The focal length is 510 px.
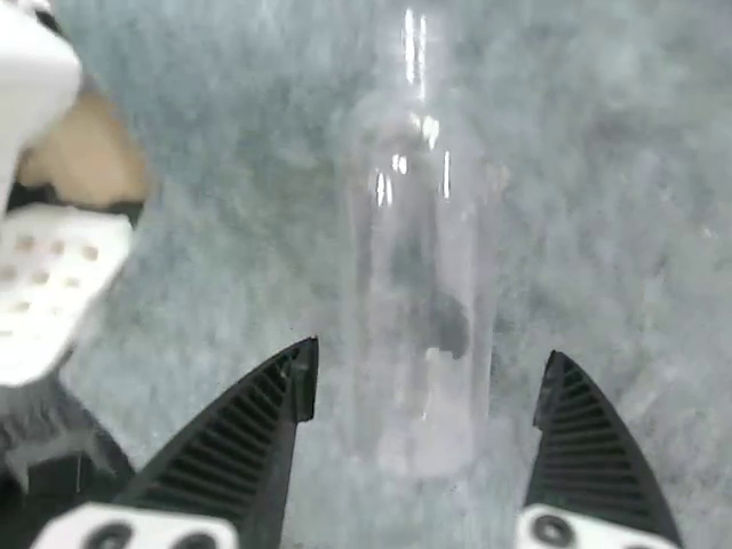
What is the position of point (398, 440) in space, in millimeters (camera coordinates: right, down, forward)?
(8, 58, 181)

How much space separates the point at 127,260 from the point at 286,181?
54 mm

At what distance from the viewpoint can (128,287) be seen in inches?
6.26

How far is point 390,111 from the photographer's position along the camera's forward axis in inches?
5.59

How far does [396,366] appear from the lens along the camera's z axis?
17.0 cm

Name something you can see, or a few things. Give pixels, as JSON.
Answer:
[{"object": "clear bottle", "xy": [422, 263]}]

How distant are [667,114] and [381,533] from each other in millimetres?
170

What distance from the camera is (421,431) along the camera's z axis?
0.588ft

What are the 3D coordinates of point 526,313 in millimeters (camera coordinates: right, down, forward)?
(48, 12, 165)

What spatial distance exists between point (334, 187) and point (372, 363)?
59 millimetres

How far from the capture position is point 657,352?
0.561ft

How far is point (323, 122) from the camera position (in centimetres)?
14.3

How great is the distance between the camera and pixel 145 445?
0.18 meters

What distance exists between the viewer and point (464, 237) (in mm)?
154

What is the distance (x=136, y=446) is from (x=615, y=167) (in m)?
0.18
